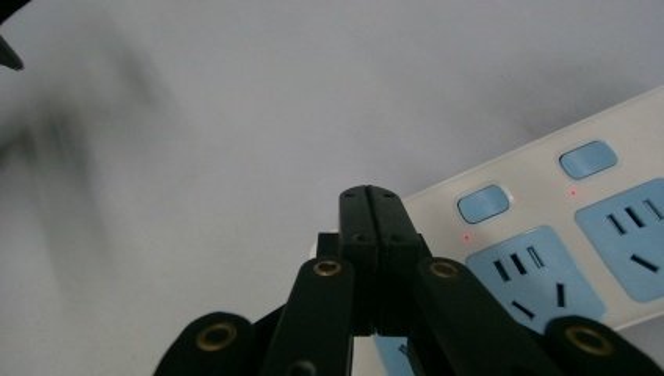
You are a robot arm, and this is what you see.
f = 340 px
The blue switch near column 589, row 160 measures 0.4 inches across.
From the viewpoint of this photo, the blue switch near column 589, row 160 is 5.0 inches away.
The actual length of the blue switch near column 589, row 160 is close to 0.7 inches.
